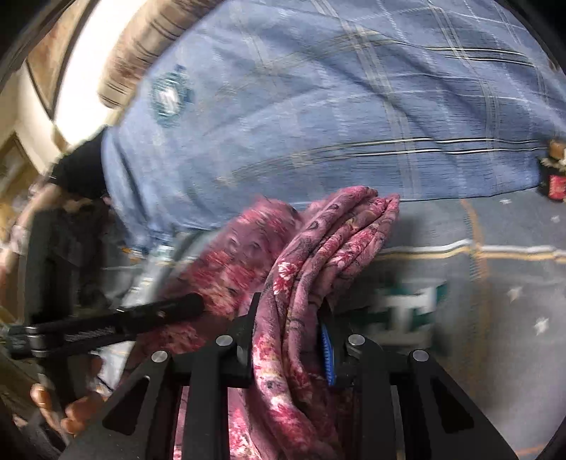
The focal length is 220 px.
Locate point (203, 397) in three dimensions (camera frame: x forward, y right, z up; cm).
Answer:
(5.0, -2.5, -4.7)

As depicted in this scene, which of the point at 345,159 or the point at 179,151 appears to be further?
the point at 179,151

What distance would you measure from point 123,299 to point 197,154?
0.444 metres

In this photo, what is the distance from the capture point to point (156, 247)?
0.548 m

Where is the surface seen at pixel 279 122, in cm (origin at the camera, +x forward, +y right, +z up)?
(27.7, -0.7, 16.8)

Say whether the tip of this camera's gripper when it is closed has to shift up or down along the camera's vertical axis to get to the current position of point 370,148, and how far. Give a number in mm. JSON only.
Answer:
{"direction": "up", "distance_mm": 155}

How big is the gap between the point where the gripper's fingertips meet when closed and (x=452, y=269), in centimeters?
15.4

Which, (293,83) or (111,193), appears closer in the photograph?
(293,83)

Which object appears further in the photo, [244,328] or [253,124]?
[253,124]

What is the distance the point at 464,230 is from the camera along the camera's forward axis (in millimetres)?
174

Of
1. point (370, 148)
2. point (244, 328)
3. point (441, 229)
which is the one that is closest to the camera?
point (244, 328)

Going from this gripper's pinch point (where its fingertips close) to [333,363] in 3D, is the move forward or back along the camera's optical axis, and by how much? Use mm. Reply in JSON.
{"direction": "back", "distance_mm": 61}

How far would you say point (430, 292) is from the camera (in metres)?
0.154

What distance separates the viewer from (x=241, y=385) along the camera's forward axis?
66mm

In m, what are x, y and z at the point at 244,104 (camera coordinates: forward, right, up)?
(0.278, -0.060, 0.206)

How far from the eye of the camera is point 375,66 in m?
0.173

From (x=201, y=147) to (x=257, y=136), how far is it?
0.125m

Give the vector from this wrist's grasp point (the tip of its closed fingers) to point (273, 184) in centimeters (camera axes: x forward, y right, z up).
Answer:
(21.2, -1.9, 12.7)

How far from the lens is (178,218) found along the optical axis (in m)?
0.480

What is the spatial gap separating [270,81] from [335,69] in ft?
0.303

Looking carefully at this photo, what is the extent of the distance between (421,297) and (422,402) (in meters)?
0.138

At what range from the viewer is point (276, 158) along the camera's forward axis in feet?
1.027

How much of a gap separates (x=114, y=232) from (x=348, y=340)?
76.2 centimetres

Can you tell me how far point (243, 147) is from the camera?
1.067 feet

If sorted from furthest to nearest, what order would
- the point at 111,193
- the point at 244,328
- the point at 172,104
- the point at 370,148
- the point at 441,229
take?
the point at 111,193 > the point at 172,104 > the point at 370,148 > the point at 441,229 > the point at 244,328

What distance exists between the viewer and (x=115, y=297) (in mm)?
460

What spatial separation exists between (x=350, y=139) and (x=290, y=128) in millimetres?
86
